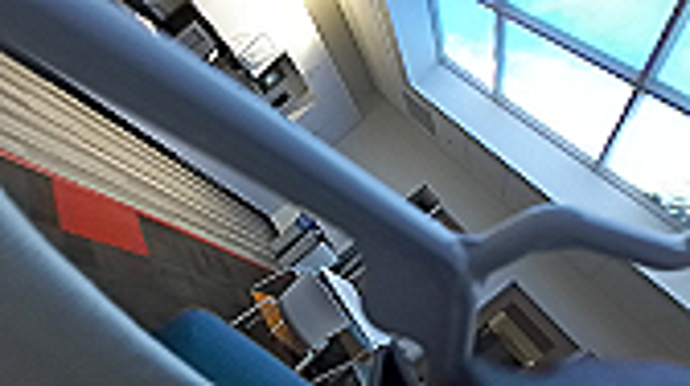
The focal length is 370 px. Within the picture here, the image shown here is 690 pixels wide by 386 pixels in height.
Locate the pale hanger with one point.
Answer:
(310, 174)

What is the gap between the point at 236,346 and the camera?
3.937ft
